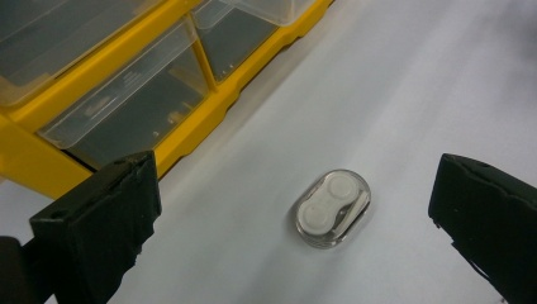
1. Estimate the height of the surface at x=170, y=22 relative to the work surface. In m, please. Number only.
0.111
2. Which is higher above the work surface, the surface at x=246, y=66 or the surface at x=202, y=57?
surface at x=202, y=57
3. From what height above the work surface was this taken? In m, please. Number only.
0.220
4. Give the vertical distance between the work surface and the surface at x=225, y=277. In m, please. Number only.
0.000
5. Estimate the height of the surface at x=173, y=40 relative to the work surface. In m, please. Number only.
0.100
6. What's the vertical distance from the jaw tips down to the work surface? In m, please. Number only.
0.117
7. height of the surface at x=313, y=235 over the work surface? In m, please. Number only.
0.017
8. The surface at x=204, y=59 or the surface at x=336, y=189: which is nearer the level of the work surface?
surface at x=336, y=189
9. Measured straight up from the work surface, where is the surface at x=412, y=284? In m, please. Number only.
0.000
